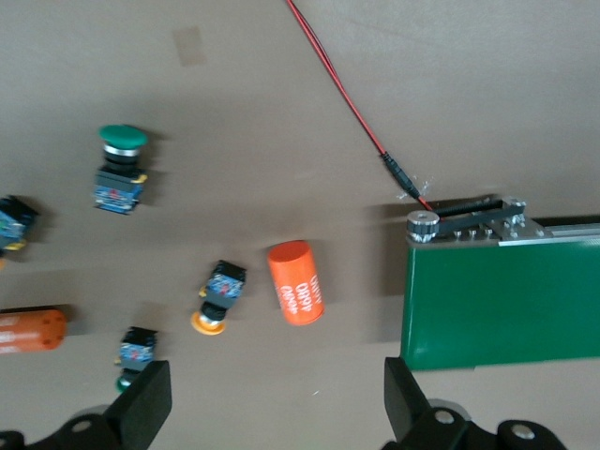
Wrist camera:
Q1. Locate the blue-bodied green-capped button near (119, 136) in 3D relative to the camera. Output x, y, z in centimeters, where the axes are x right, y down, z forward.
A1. (-16.3, -8.3, 32.1)

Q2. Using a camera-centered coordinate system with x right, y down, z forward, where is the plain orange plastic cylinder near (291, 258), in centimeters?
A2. (-1.2, 2.9, 36.6)

